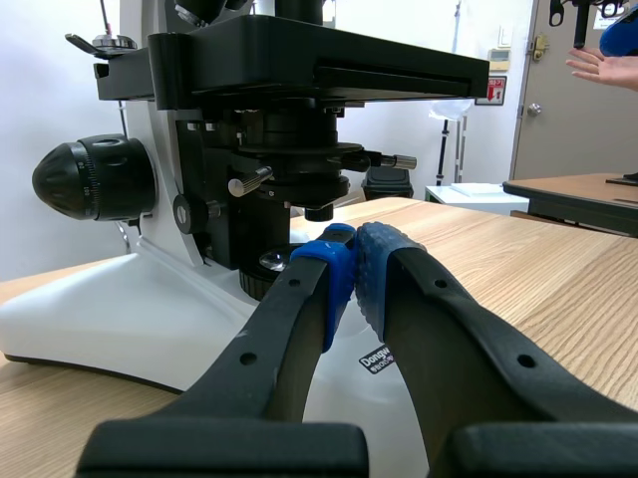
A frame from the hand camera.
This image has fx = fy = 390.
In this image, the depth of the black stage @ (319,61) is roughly 116 mm.
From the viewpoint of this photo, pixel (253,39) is 102 mm away.
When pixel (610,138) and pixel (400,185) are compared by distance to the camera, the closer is pixel (400,185).
